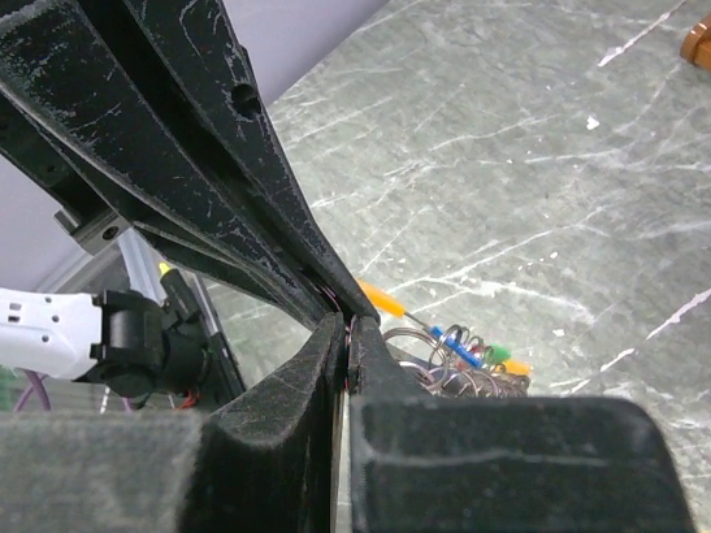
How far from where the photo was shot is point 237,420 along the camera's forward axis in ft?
0.25

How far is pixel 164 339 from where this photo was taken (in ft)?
1.69

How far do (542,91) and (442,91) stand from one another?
11.0 centimetres

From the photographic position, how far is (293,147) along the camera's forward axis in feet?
2.09

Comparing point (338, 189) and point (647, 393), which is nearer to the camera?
point (647, 393)

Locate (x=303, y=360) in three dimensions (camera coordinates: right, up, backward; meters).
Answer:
(-0.011, -0.020, -0.109)

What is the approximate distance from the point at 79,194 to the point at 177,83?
6.7cm

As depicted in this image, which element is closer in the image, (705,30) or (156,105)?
(156,105)

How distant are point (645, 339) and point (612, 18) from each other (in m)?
0.33

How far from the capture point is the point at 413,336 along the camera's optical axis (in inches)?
18.73

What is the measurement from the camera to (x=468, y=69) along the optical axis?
22.03 inches

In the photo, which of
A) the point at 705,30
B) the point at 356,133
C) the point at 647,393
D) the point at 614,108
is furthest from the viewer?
the point at 356,133

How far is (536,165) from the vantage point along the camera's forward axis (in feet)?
1.59

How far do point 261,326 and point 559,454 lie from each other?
21.43 inches

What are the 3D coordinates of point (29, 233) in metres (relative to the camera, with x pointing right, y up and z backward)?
(-0.448, 0.046, -0.709)

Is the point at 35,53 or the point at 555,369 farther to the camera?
the point at 555,369

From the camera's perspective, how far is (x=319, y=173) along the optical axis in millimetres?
603

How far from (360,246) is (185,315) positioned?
0.723 feet

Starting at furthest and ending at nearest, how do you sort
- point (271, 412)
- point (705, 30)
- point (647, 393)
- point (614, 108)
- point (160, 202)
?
1. point (614, 108)
2. point (705, 30)
3. point (647, 393)
4. point (160, 202)
5. point (271, 412)

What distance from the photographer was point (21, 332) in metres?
0.39

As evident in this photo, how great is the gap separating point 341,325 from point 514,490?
11.3 centimetres

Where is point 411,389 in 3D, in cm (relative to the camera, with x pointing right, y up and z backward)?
(1.0, -2.2, -9.1)

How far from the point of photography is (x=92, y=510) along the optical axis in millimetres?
33
